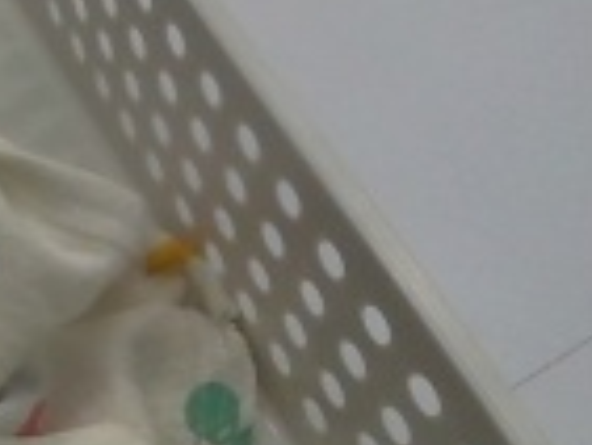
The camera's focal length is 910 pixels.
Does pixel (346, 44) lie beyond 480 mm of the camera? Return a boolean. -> False
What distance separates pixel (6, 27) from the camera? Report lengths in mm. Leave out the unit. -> 273
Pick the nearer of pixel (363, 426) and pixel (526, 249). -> pixel (363, 426)
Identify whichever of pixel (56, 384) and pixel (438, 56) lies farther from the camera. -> pixel (438, 56)
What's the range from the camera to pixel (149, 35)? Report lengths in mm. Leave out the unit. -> 205
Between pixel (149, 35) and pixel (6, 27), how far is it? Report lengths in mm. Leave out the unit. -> 90
